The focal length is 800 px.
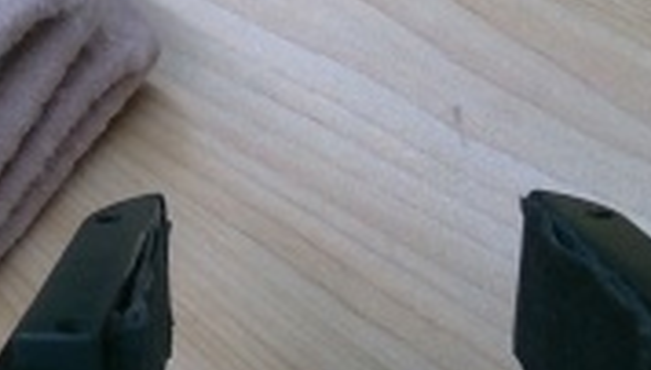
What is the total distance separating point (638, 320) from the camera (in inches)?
2.95

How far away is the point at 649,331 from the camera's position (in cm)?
7.3

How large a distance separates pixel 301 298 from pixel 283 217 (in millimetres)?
18

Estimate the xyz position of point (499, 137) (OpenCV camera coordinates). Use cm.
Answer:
(3.6, -1.0, 17.0)

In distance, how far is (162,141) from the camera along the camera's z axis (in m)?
0.17

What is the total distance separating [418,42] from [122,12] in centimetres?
6.5

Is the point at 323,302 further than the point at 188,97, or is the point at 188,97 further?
the point at 188,97

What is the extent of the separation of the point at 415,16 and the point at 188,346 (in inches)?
3.50

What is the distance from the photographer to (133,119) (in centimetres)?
17.8

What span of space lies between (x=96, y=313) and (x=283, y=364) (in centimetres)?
8.6

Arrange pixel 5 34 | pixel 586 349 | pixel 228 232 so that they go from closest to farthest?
pixel 586 349, pixel 5 34, pixel 228 232

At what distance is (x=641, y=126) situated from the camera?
169 mm

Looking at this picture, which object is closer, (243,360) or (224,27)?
(243,360)

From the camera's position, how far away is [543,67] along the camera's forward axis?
176 millimetres

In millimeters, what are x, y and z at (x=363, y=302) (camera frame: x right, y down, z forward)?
(7, 23, 158)

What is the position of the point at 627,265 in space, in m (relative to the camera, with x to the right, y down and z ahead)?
(0.031, 0.008, 0.083)

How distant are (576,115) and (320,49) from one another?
0.06 metres

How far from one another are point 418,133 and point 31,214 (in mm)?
84

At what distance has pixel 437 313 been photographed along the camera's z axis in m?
0.16

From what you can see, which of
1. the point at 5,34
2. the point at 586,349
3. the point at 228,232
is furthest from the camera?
the point at 228,232

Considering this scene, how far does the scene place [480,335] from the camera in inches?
6.08

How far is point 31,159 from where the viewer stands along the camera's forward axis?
0.16 metres

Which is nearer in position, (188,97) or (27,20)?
(27,20)
